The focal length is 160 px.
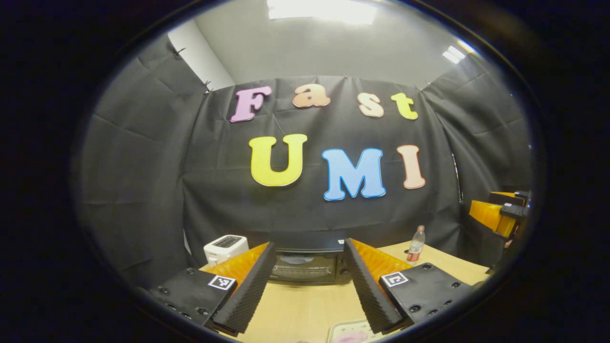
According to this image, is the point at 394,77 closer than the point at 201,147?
No

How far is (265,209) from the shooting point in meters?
0.825

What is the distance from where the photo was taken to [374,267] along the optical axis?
0.282 ft

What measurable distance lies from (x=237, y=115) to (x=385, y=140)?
1.067 m

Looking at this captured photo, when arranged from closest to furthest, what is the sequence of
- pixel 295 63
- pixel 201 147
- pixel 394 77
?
1. pixel 201 147
2. pixel 394 77
3. pixel 295 63

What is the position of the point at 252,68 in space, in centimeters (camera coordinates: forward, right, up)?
(178.9, -85.9, 198.2)

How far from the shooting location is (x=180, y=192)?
735mm

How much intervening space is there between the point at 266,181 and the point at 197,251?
0.804m

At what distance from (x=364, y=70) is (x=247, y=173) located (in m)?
2.257

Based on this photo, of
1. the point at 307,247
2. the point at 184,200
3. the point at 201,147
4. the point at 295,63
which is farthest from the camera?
the point at 295,63

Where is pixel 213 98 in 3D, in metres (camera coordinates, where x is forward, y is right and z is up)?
(1.015, -0.826, 0.781)

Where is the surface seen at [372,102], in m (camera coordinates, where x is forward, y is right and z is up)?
(0.916, 0.493, 0.605)

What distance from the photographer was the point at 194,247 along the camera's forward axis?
0.750 metres

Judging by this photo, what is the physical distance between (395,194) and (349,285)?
646 mm

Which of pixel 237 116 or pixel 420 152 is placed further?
pixel 237 116

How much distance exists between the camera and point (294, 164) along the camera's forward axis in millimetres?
862

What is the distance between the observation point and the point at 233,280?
0.066m

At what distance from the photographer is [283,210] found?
2.709 feet

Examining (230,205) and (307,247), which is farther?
(230,205)

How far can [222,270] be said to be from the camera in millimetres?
81

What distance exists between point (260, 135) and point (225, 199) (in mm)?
513

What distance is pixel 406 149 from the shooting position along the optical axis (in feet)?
2.798

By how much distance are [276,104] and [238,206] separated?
0.830m
